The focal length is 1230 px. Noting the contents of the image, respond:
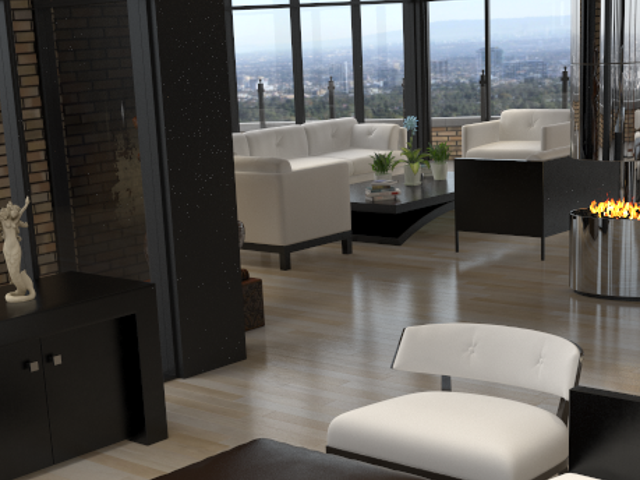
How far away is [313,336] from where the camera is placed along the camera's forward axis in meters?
7.44

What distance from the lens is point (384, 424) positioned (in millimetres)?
4355

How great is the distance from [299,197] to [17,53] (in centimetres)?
402

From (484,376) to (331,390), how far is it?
1718 mm

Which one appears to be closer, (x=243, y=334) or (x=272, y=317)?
(x=243, y=334)

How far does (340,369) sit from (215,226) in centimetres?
104

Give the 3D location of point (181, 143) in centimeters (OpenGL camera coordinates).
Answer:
(-73, 50, -651)

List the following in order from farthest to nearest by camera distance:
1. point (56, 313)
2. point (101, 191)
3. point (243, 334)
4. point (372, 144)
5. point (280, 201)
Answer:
point (372, 144), point (280, 201), point (243, 334), point (101, 191), point (56, 313)

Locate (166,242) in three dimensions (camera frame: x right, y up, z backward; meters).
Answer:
(-0.82, -0.01, -6.54)

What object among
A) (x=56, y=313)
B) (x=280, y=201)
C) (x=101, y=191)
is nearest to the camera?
(x=56, y=313)

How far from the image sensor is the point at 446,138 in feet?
48.4

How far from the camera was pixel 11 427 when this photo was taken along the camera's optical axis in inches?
200

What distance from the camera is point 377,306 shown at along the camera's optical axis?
8182 mm

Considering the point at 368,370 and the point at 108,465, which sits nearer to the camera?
the point at 108,465

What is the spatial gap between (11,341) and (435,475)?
1.87 meters

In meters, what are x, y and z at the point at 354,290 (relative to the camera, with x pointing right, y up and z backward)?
(0.24, -0.36, -8.70)

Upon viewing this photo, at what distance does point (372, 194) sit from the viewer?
1060 cm

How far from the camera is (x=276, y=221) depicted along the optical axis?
9532 millimetres

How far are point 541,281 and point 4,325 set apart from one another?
15.5ft

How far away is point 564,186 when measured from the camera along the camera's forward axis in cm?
958

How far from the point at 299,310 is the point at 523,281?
5.51 ft

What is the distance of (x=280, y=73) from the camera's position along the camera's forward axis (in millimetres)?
12968

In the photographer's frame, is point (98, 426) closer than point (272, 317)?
Yes
